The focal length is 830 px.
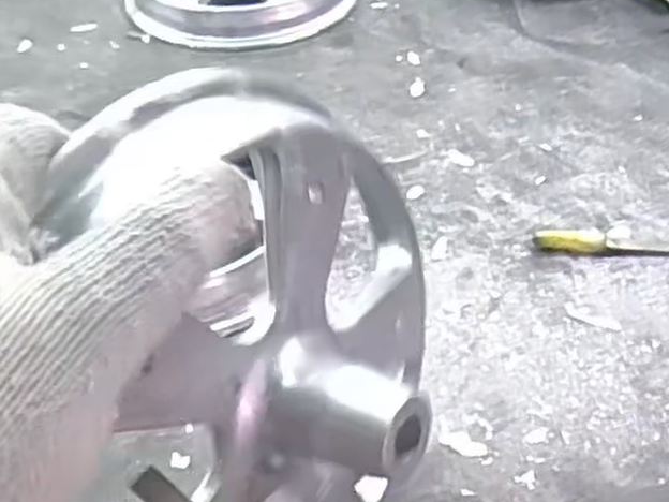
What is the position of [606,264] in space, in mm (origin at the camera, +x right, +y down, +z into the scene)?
(166, 8, 499)

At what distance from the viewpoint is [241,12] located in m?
0.711

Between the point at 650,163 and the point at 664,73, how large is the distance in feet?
0.403

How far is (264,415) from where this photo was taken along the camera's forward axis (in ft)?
0.898

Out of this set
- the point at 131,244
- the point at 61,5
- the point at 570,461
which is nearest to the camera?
the point at 131,244

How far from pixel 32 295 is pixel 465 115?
476 millimetres

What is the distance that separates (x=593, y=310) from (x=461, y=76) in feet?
0.863

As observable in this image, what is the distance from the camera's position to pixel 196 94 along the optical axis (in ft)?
0.883

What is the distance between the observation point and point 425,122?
0.616 metres

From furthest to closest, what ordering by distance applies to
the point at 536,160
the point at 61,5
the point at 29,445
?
the point at 61,5
the point at 536,160
the point at 29,445

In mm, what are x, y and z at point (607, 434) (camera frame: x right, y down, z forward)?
(137, 92, 411)

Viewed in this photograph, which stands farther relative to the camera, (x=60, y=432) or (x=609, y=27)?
(x=609, y=27)

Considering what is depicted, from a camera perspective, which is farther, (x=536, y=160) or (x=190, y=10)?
(x=190, y=10)

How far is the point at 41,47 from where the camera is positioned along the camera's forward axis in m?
0.725

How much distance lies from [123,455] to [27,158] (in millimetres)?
239

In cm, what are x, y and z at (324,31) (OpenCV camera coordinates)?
(-0.9, -19.1, 72.7)

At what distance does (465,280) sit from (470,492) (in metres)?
0.142

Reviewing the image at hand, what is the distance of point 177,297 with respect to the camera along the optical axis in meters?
0.211

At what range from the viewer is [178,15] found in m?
0.710

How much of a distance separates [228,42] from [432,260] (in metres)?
0.313

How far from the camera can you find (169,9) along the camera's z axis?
0.715 metres

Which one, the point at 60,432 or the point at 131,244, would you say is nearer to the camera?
the point at 60,432

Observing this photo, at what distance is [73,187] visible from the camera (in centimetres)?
23.5
